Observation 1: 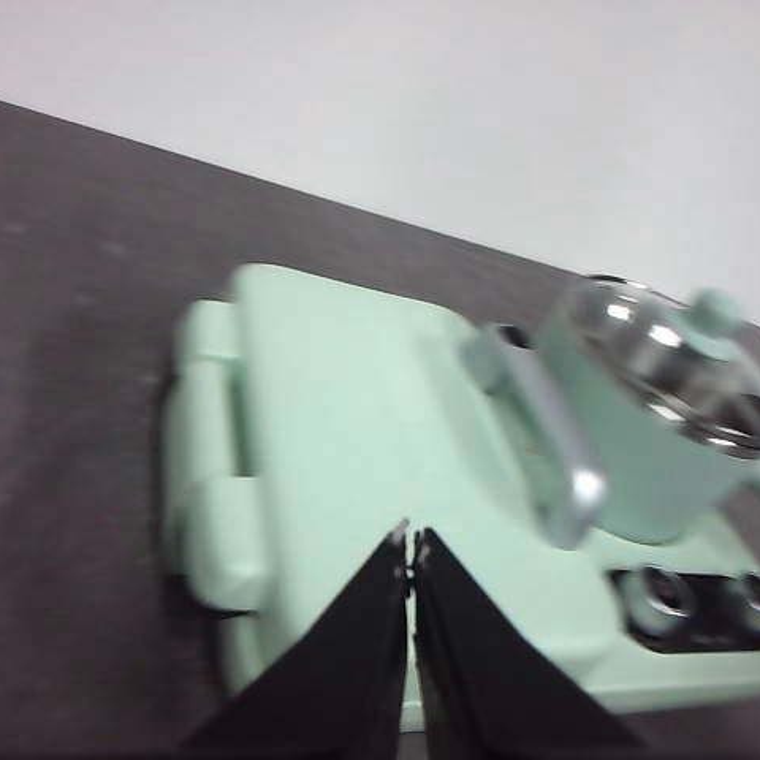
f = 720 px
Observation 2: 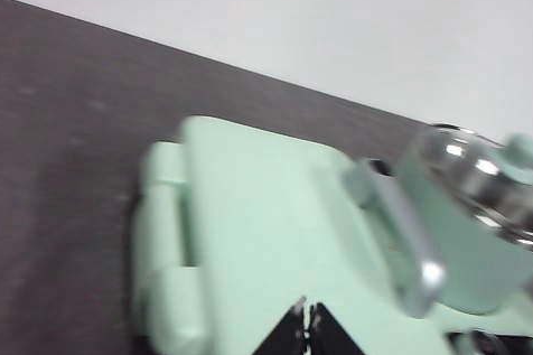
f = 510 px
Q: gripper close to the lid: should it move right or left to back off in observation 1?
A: left
